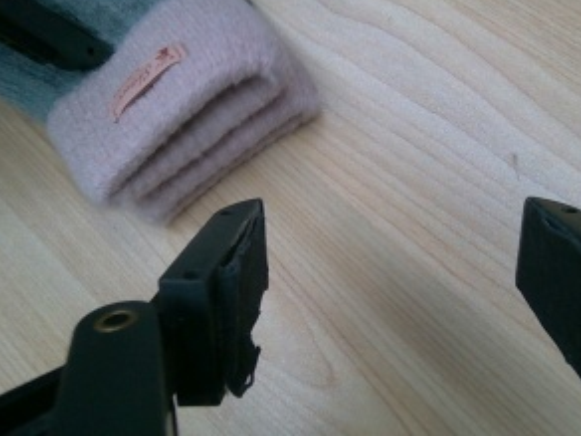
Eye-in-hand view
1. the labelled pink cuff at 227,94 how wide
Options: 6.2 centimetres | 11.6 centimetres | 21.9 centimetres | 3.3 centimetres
6.2 centimetres
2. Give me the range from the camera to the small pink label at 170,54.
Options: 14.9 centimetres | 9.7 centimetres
14.9 centimetres
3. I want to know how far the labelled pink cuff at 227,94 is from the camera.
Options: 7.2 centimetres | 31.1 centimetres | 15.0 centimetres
15.0 centimetres
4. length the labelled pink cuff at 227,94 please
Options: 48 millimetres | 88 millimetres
88 millimetres
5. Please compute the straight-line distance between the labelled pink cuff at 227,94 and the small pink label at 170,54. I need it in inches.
0.9 inches
